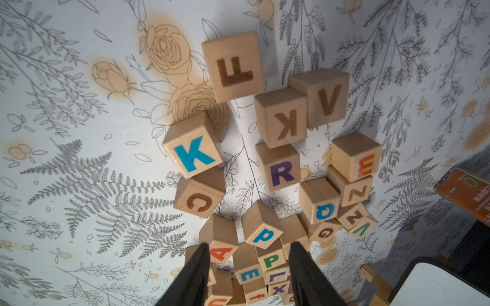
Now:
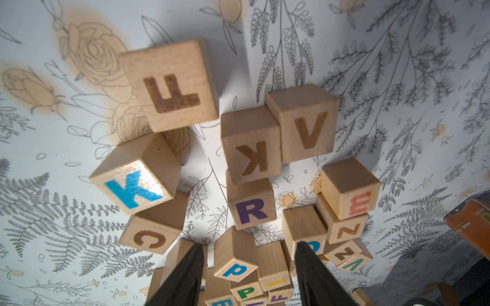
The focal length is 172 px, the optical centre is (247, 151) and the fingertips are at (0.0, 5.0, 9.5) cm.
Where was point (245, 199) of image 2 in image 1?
[278, 162]
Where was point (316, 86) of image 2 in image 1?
[328, 69]
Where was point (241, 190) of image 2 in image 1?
[274, 154]
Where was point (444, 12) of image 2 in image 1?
[418, 11]
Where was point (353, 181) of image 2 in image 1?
[360, 146]
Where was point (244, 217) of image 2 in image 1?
[275, 179]
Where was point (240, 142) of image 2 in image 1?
[278, 110]
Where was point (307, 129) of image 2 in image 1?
[326, 99]
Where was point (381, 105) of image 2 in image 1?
[376, 85]
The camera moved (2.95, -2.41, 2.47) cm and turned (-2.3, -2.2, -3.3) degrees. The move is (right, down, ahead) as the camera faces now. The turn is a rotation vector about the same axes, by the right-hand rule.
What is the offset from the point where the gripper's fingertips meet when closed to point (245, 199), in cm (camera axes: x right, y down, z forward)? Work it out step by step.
Match in image 1: (278, 162)
Lens distortion: small
Without the rotation = (278, 162) rotated by (2.3, 2.2, 3.3) degrees = (284, 157)
Shift in y = 157 - 199 = -42 px
Pixels from centre = 157 - 151 = 6 px
Depth = (focal length * move down - pixels from centre * move ahead) / shift = (172 * (-2.41) - 6 * 2.47) / (-42) = (-414.52 - 14.82) / (-42) = -429.34 / (-42) = 10.2 cm
Right of the camera = (x - centre x) * depth / focal length = (245 - 247) * 10.2 / 172 = -0.1 cm
Down from the camera = (y - centre y) * depth / focal length = (199 - 151) * 10.2 / 172 = 2.8 cm
Offset = (right, down, depth) - fingertips = (-0.1, 2.8, 10.2) - (0.0, 5.0, 9.5) = (-0.1, -2.2, 0.7) cm
Would the fingertips close on that exact spot? no
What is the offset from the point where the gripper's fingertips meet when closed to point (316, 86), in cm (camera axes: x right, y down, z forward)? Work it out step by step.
Match in image 1: (328, 69)
Lens distortion: small
Without the rotation = (328, 69) rotated by (2.3, 2.2, 3.3) degrees = (343, 64)
Shift in x = 343 - 316 = 27 px
Pixels from centre = 343 - 247 = 96 px
Depth = (focal length * move right - pixels from centre * move ahead) / shift = (172 * 2.95 - 96 * 2.47) / 27 = (507.4 - 237.12) / 27 = 270.28 / 27 = 10.0 cm
Right of the camera ~ 4.0 cm
Down from the camera ~ -3.6 cm
Offset = (right, down, depth) - fingertips = (4.0, -3.6, 10.0) - (0.0, 5.0, 9.5) = (4.0, -8.6, 0.5) cm
Would the fingertips close on that exact spot? no
